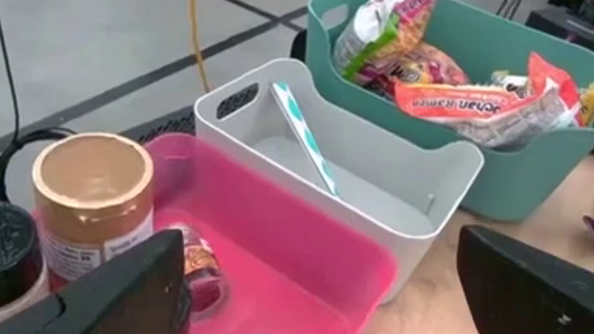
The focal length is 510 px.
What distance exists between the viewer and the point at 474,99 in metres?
0.395

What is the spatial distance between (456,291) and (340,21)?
276 mm

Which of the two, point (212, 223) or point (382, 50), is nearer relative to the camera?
point (212, 223)

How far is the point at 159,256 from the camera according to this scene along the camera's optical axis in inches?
3.52

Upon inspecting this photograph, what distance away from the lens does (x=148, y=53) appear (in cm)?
224.2

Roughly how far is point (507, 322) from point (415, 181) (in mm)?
349

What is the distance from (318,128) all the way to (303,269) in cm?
15.7

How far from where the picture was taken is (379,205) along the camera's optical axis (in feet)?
1.450

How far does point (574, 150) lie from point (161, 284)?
385 mm

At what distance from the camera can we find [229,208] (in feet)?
1.204

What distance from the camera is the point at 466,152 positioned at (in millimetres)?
395

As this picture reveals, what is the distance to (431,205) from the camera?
0.432m

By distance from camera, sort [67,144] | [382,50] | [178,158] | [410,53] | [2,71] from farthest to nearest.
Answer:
[2,71], [410,53], [382,50], [178,158], [67,144]

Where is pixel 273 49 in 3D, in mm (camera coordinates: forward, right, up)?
(2506, -118, 588)

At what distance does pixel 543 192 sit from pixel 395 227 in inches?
5.00

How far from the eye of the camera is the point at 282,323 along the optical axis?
33.4 centimetres

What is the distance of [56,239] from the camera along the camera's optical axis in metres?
0.240

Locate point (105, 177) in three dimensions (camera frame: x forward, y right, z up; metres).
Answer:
(0.254, -0.098, -0.005)

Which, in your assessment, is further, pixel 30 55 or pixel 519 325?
pixel 30 55

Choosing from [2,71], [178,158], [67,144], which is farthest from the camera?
[2,71]

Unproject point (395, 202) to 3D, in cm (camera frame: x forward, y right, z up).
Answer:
(44.6, 8.5, -3.0)

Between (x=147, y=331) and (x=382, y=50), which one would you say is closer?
(x=147, y=331)

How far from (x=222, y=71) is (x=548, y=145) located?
77.92 inches
